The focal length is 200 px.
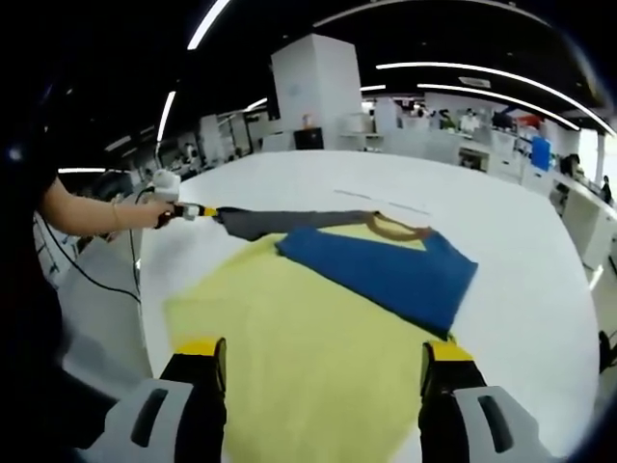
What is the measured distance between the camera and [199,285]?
30.2 centimetres

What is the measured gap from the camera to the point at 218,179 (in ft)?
3.508

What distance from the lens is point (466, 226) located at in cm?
33.9

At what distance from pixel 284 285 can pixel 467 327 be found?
243 millimetres

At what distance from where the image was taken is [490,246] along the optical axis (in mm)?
277

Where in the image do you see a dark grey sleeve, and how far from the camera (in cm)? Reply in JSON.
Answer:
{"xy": [280, 222], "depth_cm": 44.7}

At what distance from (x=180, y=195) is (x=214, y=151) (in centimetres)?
488.4

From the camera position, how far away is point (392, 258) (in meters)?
0.292

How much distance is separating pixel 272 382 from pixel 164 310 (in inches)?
9.30

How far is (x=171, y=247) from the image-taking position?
1.459 ft

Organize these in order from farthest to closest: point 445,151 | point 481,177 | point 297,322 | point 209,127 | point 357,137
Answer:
point 209,127 → point 357,137 → point 445,151 → point 481,177 → point 297,322

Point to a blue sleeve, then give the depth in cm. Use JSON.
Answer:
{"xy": [386, 270], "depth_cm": 27.5}

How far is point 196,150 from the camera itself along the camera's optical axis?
4.372 metres

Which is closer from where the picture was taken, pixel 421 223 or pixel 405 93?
pixel 421 223

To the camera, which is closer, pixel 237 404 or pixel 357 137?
pixel 237 404

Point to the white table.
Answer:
(540, 260)

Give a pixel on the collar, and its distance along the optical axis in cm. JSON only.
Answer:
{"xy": [395, 228], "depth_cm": 36.2}

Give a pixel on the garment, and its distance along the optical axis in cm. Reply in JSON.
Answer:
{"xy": [299, 347], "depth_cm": 19.9}

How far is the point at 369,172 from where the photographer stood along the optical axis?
0.711m

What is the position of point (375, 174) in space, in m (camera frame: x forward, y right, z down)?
(0.676, 0.203, -0.264)

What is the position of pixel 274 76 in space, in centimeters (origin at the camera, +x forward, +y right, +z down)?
(253.7, -75.9, -295.2)
